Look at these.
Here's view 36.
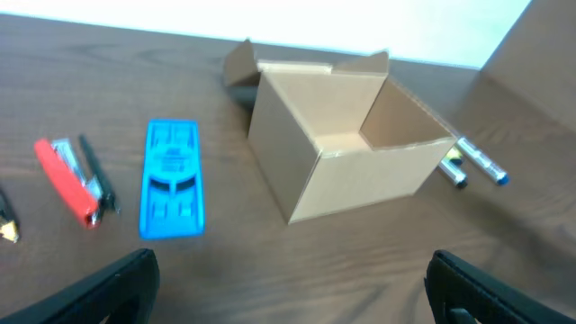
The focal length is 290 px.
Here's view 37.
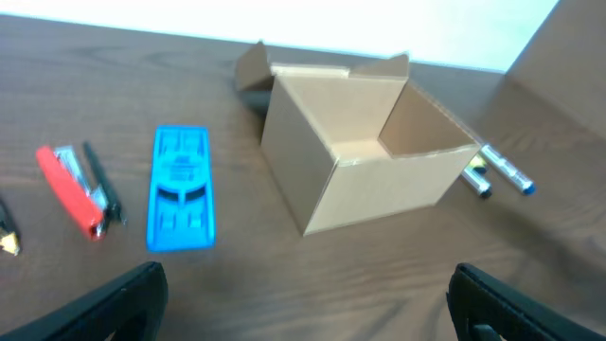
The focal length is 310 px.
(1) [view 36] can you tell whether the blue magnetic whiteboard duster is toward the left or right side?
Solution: Left
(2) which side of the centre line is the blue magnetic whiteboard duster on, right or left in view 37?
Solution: Left
